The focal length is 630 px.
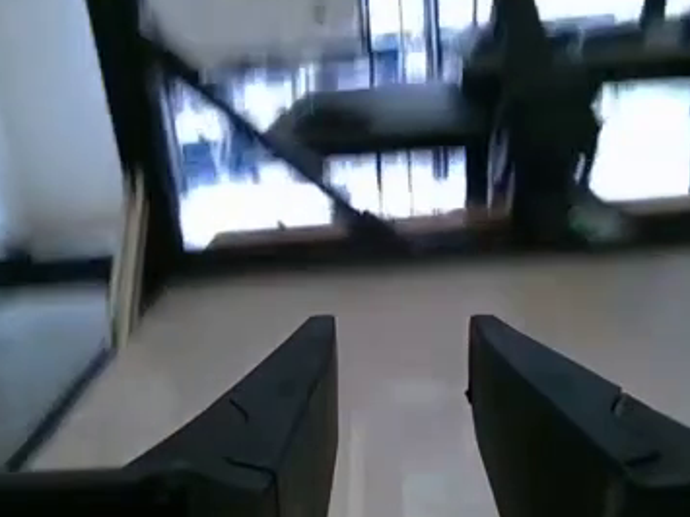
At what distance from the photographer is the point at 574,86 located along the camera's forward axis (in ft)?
1.764

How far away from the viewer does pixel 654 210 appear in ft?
1.957

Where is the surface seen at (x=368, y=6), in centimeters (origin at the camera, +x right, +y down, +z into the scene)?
(10.8, -118.3, 292.0)

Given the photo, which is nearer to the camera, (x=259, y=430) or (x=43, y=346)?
(x=259, y=430)

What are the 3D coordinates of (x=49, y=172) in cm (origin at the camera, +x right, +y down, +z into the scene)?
(-146.3, -42.9, 310.9)

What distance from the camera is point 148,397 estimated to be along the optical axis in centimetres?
43.7

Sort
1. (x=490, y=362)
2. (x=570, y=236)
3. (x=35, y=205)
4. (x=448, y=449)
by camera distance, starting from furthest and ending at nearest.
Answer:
(x=35, y=205) > (x=570, y=236) > (x=448, y=449) > (x=490, y=362)

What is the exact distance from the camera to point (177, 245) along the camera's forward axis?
627 mm

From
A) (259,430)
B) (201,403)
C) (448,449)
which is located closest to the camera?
(259,430)

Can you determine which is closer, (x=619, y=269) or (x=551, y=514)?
(x=551, y=514)

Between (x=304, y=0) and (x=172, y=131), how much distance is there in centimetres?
257.3

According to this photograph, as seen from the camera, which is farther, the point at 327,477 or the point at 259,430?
the point at 327,477

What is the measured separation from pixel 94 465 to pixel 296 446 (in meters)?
0.352

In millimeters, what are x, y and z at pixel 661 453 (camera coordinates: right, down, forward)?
(31, 19, 62)

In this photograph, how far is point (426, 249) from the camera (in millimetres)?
610

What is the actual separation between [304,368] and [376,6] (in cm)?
308.3

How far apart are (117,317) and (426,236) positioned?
28.8cm

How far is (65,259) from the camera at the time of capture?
0.675 metres

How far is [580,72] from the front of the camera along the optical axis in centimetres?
54.5

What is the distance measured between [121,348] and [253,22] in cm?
272.8

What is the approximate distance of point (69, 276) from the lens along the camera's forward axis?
0.676 m

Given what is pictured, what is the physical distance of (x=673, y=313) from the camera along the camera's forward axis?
1.524 feet

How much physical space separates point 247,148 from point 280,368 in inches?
20.78
